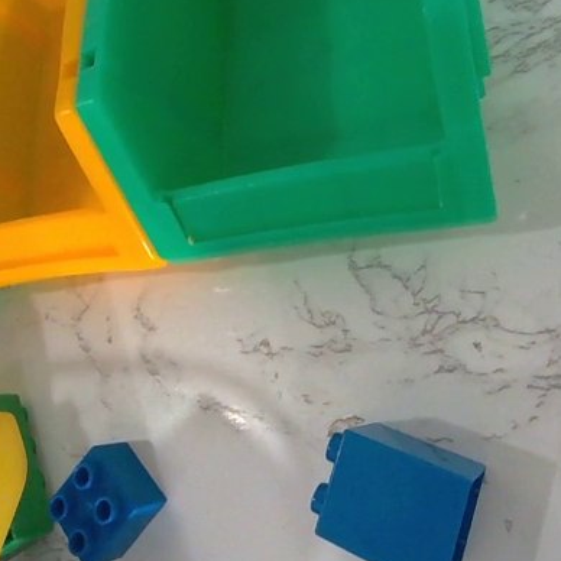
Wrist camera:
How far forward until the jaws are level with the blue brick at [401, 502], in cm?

Approx. 4.2 cm.

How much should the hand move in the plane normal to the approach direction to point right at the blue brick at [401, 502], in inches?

In the gripper's frame, pointing the fingers straight at the blue brick at [401, 502] calls for a shift of 1.1 in to the right and 2.5 in down.

